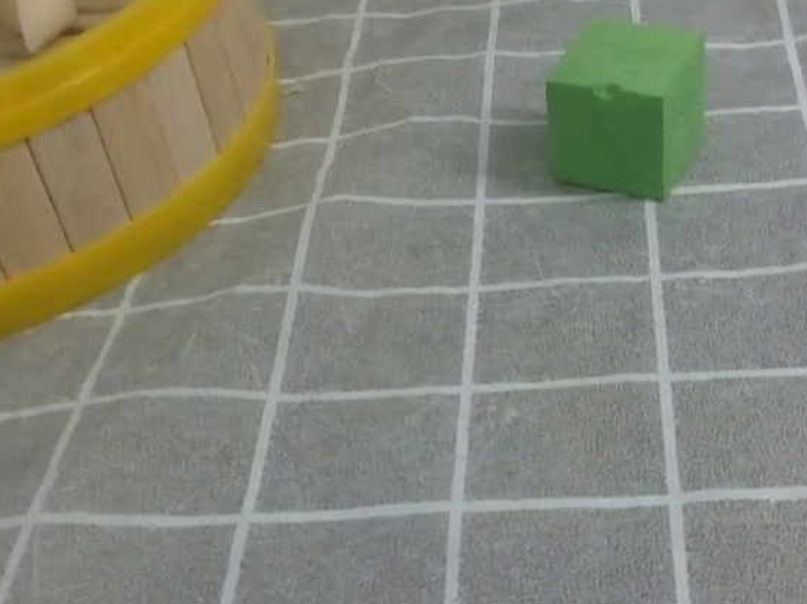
Test: the green cube at 629,105 width greater than 10 cm? Answer yes or no.
no
How far does the camera sit from the green cube at 629,105? (in centimetres) Just the number.
36
